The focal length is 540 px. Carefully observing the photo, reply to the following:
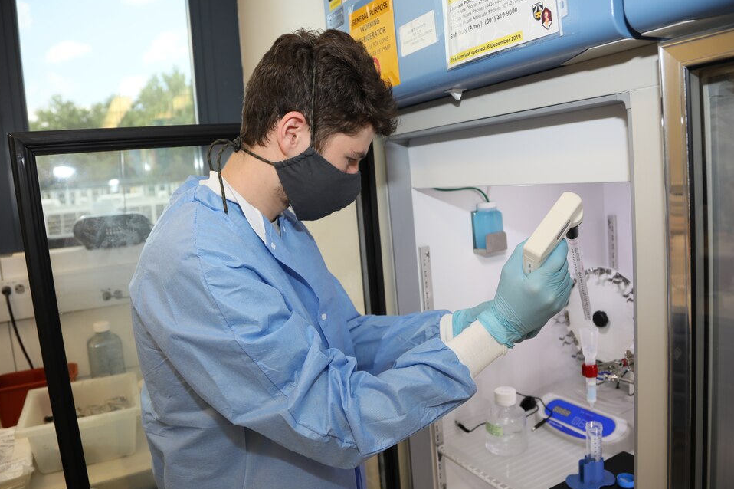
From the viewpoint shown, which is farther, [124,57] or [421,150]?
[124,57]

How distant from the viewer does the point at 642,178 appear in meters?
0.76

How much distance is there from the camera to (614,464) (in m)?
1.34

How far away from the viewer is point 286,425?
822 mm

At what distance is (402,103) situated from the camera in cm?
118

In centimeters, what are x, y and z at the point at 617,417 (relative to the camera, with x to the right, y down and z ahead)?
(71, 49, 153)

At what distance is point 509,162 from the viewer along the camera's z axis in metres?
1.05

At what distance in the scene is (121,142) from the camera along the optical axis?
117 cm

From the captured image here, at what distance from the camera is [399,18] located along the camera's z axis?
105cm

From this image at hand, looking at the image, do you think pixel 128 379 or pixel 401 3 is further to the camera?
pixel 128 379

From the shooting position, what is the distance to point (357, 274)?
1541 mm

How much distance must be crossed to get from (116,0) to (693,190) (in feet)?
7.36

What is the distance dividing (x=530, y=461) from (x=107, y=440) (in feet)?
3.62

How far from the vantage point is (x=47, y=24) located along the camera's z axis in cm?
207

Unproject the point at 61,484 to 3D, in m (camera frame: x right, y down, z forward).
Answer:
(-0.86, 0.68, 1.54)

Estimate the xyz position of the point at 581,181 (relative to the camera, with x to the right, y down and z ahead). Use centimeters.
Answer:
(36, -11, 91)

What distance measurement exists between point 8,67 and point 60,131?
45.7 inches

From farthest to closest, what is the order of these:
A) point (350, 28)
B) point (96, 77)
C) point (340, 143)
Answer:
point (96, 77) → point (350, 28) → point (340, 143)

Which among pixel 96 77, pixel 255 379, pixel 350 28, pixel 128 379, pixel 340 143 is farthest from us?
pixel 96 77

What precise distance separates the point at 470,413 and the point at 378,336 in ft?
1.82

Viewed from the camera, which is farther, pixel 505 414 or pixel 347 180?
pixel 505 414

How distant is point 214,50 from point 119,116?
1.55 ft

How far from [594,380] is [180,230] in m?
1.07
